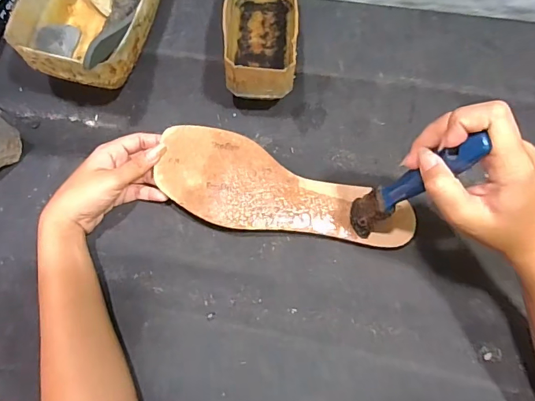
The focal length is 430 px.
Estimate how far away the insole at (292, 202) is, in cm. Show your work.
Opposite edges: (160, 139), (409, 242)
True size ≈ 25.0 cm
Size in the image = sqrt((409 - 160)^2 + (242 - 139)^2) = 269 px
Distance from the camera = focal length * true size / size in the image = 430 * 25.0 / 269 = 40.0 cm
